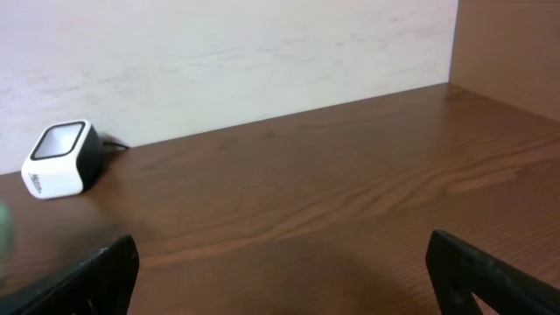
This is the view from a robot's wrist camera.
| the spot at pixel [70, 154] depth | 437 millimetres |
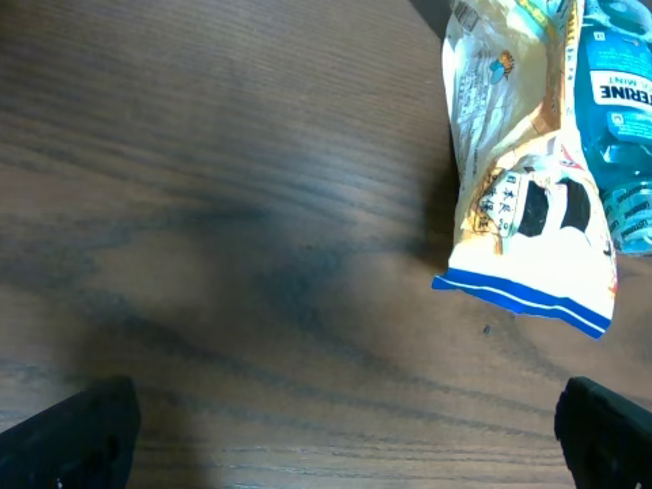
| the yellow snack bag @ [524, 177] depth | 162 millimetres |
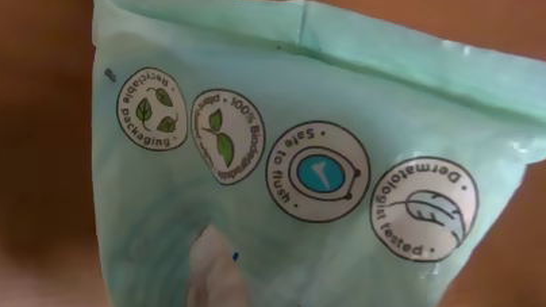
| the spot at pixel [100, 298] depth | 153 millimetres |
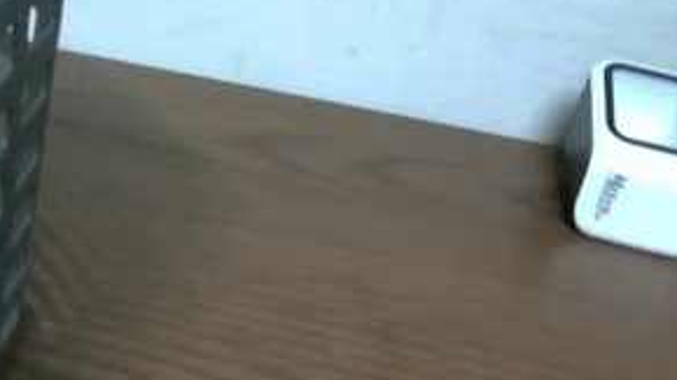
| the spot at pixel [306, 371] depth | 342 millimetres |
